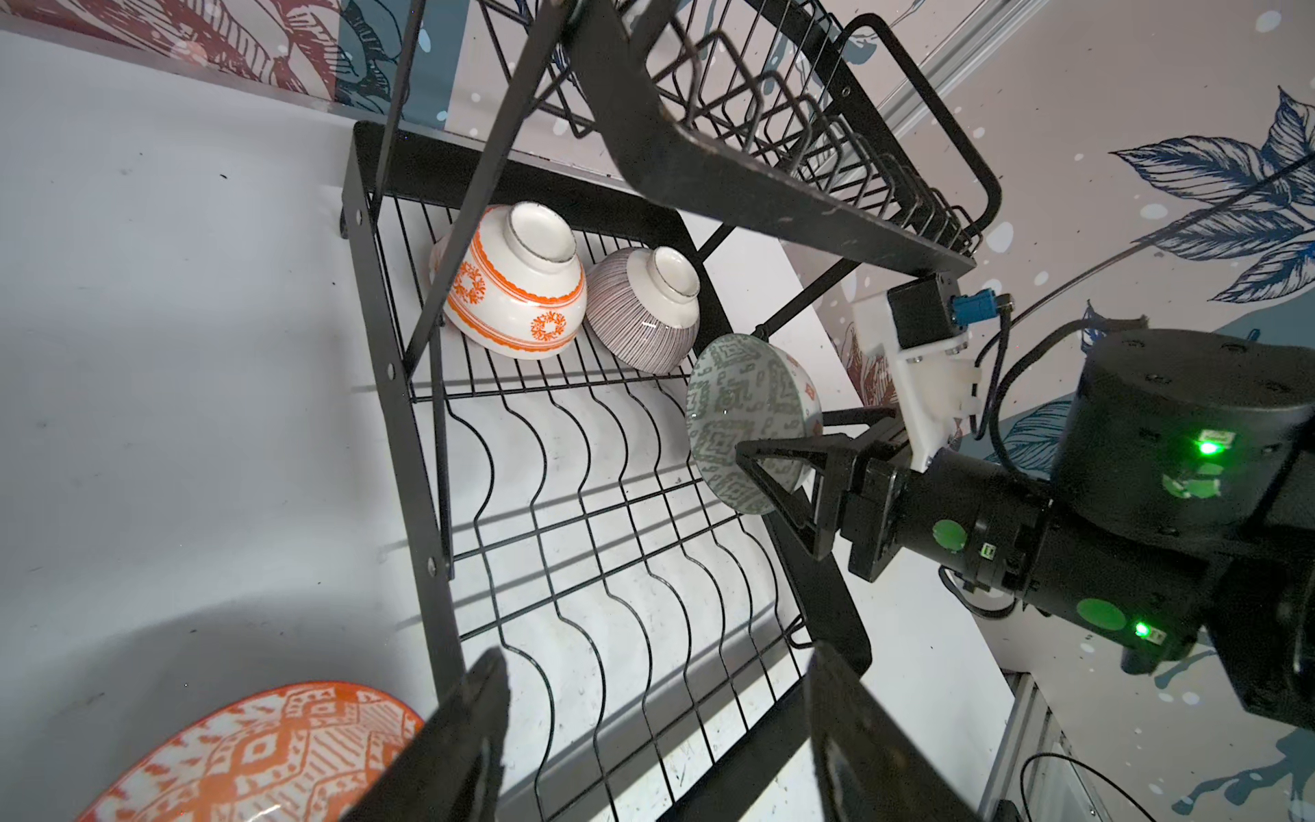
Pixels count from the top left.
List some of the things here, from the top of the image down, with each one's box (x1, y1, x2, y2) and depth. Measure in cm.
1. orange patterned bowl: [444, 202, 586, 360]; 29.6 cm
2. striped bowl: [586, 247, 699, 375]; 36.2 cm
3. orange patterned bowl: [79, 682, 423, 822]; 19.0 cm

